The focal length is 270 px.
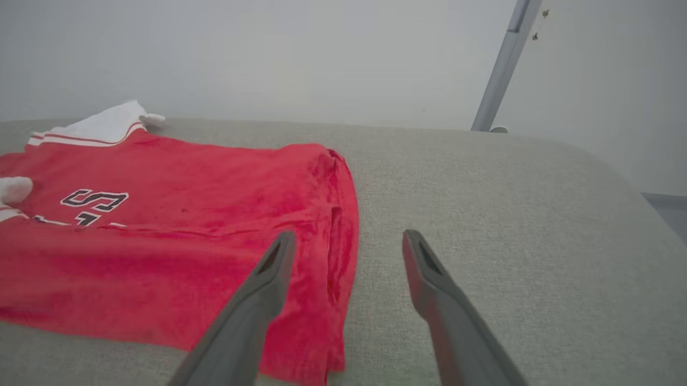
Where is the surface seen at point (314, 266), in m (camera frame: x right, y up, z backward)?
(-0.019, -0.052, -0.182)

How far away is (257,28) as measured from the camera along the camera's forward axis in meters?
0.480

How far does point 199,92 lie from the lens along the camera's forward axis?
0.559m

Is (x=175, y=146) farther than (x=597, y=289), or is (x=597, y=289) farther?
(x=175, y=146)

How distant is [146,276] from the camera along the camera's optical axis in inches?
7.39

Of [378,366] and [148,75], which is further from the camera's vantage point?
[148,75]

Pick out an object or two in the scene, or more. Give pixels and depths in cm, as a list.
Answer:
- grey metal pole (502, 64): 53.5 cm

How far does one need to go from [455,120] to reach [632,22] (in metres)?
0.373

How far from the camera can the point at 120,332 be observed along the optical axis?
0.169 m

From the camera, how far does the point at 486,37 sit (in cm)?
48.7

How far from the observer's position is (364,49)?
19.80 inches

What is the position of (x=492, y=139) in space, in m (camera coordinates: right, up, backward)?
(0.208, 0.072, -0.365)

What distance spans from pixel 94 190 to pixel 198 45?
1.214 feet

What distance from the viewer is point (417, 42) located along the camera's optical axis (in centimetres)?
49.3

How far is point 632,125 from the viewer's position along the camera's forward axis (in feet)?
2.040

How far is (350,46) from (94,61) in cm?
52.4

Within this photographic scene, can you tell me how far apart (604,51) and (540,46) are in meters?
0.138

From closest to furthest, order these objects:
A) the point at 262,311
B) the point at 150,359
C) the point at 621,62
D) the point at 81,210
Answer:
the point at 262,311, the point at 150,359, the point at 81,210, the point at 621,62
